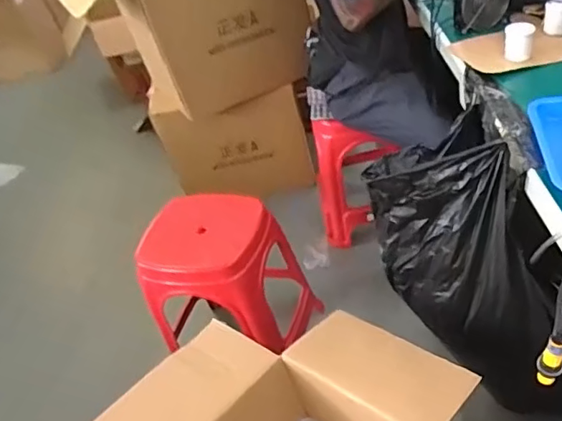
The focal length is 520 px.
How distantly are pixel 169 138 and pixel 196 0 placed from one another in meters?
0.438

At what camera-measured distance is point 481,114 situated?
973 mm

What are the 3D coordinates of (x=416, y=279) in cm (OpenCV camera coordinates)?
(29.4, 15.0, 108.8)

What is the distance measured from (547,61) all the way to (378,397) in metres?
0.745

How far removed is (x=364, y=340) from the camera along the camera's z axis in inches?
37.87

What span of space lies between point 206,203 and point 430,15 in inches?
27.24

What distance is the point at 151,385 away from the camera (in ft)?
3.190

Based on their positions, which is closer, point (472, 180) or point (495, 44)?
point (472, 180)

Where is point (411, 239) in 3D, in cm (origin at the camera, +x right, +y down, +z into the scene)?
(27.2, 6.1, 105.3)

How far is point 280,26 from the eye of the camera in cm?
178.4

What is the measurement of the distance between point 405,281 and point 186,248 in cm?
50.8

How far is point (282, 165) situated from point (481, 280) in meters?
1.128

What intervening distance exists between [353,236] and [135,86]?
5.198ft

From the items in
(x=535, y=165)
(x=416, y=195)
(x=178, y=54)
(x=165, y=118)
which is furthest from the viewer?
(x=165, y=118)

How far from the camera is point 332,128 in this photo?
5.158 ft

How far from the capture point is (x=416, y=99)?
4.801ft

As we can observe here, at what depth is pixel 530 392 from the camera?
3.456 feet

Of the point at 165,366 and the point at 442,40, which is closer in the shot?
the point at 165,366

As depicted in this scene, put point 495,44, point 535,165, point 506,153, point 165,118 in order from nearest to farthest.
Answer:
point 535,165 < point 506,153 < point 495,44 < point 165,118

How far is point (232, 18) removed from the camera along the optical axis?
167.2cm

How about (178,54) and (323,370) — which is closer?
(323,370)

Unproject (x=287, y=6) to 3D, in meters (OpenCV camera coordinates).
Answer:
(0.044, -0.619, 1.769)

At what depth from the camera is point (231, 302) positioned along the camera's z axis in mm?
1243
